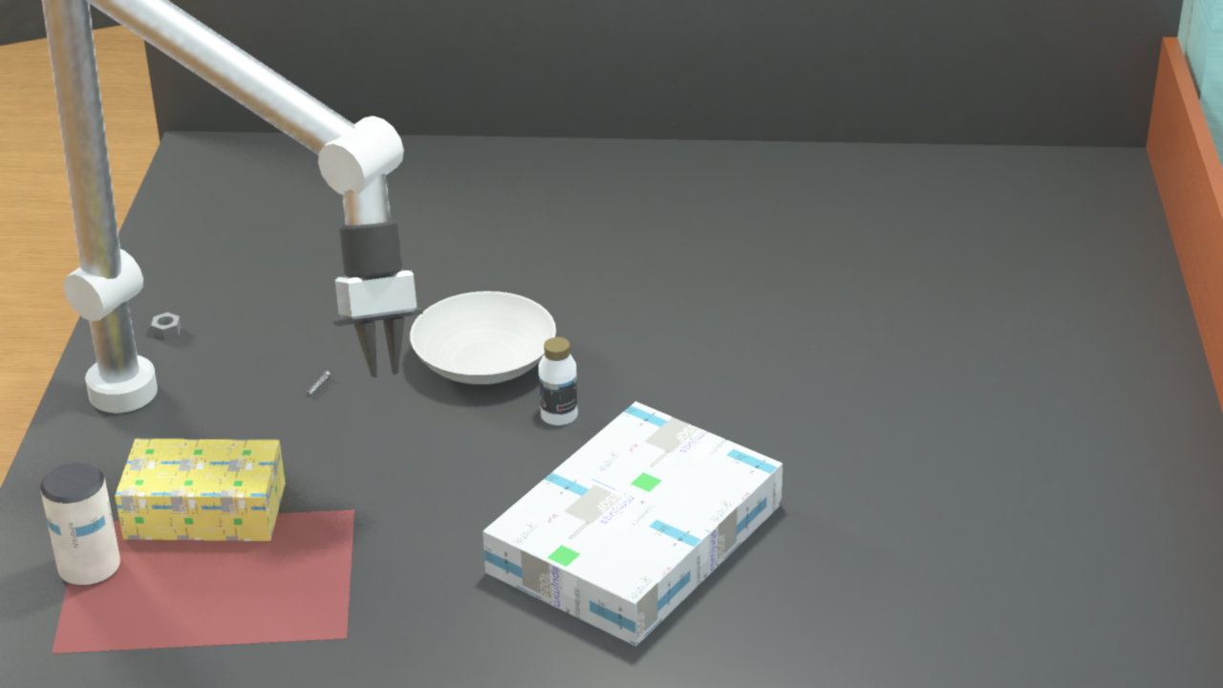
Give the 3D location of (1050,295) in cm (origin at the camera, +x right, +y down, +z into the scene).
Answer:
(55.7, -6.1, 271.5)

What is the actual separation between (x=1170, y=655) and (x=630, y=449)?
615 mm

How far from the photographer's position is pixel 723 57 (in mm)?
2972

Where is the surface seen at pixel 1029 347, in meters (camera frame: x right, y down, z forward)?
(0.513, 0.004, 2.623)

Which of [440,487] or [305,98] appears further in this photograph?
[440,487]

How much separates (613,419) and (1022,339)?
1.728 feet

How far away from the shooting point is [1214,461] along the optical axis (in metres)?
2.44

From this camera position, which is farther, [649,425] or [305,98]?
[649,425]

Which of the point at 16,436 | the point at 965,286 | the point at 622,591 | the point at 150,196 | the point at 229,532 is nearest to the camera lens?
the point at 622,591

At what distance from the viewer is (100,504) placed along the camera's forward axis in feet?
7.36

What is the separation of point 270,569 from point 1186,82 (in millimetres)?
1362

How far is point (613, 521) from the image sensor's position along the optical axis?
7.453 feet

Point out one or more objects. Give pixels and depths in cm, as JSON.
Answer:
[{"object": "box", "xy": [632, 522], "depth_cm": 227.0}, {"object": "nut", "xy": [165, 326], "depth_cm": 265.7}]

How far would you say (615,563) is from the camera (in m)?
2.22

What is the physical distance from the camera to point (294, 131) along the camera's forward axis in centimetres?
222.7

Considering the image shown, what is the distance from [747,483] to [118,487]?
683 millimetres

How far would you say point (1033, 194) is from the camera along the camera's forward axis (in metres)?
2.92

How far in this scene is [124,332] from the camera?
2.50 metres
